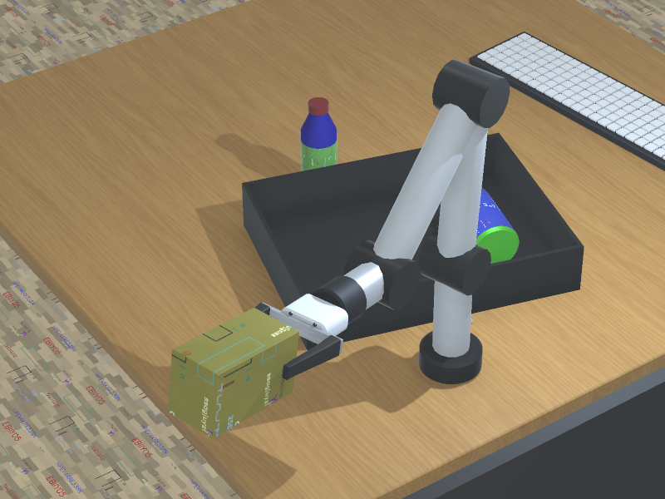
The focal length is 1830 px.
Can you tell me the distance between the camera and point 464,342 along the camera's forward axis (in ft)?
7.769

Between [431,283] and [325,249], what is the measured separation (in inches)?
8.96

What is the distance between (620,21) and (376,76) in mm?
1622

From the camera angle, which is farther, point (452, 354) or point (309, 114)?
point (309, 114)

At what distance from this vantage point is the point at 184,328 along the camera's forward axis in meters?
2.483

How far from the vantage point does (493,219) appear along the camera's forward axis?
2549mm

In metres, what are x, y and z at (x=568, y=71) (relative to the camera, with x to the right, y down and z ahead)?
(0.385, -0.290, 2.980)

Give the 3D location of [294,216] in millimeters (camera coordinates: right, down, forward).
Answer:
(-56, -48, 2682)

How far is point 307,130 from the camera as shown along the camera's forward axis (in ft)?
8.719

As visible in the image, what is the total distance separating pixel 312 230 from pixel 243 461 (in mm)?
485

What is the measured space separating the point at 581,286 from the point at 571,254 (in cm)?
7.0

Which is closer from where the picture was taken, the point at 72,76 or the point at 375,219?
the point at 375,219

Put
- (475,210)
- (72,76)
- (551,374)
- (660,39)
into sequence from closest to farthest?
(475,210) → (551,374) → (72,76) → (660,39)

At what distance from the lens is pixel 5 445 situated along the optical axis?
10.741 feet

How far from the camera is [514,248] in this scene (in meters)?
2.563

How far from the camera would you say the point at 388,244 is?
2.175 metres

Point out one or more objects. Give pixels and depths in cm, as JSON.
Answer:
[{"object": "bottle", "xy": [318, 136], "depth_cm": 265.4}]

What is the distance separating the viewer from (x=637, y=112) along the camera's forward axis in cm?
287.6
